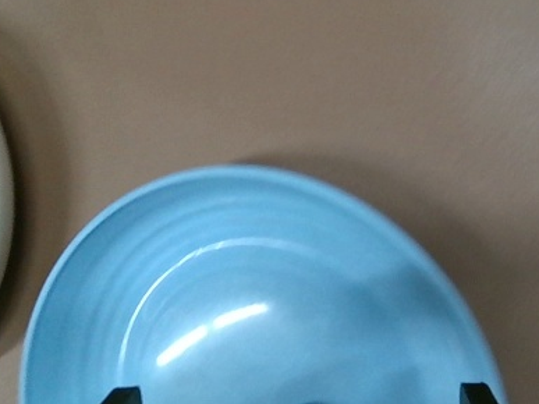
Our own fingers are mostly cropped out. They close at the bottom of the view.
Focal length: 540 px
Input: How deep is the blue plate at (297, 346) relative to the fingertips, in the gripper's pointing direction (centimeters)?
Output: Roughly 4.9 centimeters.
